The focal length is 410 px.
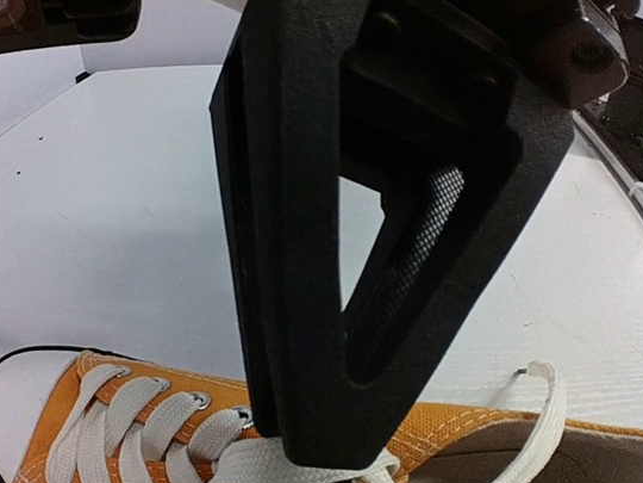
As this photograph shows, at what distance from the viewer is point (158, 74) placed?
52.3 cm

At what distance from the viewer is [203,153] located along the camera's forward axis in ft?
1.10

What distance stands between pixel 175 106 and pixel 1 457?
0.40 m

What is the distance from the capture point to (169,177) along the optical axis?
305mm

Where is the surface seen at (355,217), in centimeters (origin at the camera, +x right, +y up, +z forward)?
(2.2, 1.6, 26.6)

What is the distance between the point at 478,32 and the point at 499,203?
1.16 inches

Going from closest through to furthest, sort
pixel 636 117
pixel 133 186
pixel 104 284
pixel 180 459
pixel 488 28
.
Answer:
pixel 488 28, pixel 180 459, pixel 104 284, pixel 133 186, pixel 636 117

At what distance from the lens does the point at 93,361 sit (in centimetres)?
12.7

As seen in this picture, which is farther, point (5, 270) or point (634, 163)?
point (634, 163)

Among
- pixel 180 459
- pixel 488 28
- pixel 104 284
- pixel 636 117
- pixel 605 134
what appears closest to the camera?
pixel 488 28

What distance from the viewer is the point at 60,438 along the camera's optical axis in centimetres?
9.9

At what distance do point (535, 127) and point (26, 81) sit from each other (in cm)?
66.9

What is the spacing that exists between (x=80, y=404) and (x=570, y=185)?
374 mm

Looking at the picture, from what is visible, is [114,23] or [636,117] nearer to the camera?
[114,23]

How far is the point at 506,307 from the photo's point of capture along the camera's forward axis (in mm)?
208

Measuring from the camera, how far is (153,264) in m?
0.23

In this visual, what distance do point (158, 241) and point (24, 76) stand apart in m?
0.47

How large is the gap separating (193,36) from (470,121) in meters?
0.59

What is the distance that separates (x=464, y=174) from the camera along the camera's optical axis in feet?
0.24

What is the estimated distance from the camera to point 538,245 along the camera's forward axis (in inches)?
9.77

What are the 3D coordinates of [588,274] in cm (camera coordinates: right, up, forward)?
(17.5, -2.3, 22.6)

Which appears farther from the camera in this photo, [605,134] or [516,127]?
[605,134]

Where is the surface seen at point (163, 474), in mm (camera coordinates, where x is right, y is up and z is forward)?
(-44, -67, 97)
